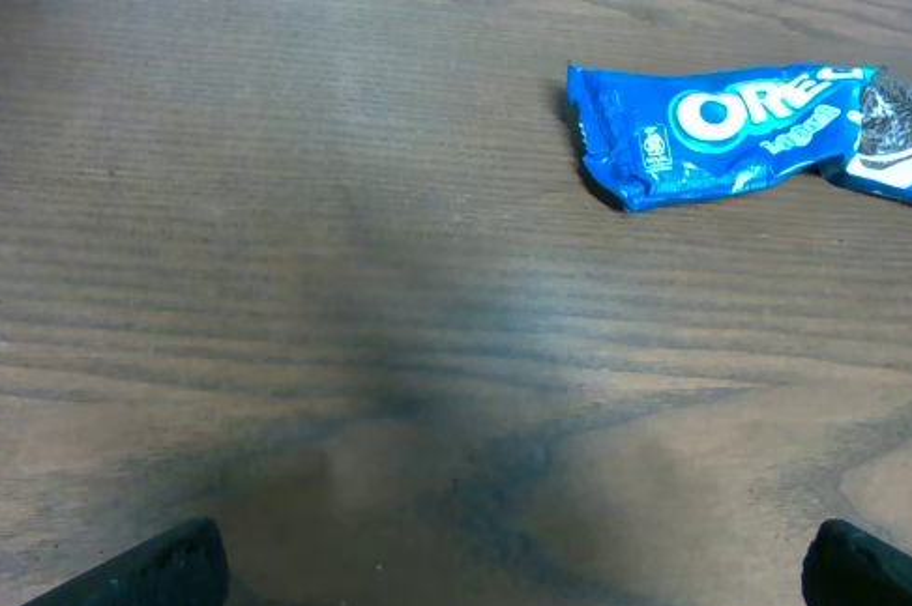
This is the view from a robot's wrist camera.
The approach depth from the fingertips to the oreo pack near (701, 137) is about 15.6 centimeters.
In the end effector frame, the vertical misalignment between the approach axis and the oreo pack near (701, 137) is 4.1 centimeters up.
For alignment with the oreo pack near (701, 137), the direction of travel is right.
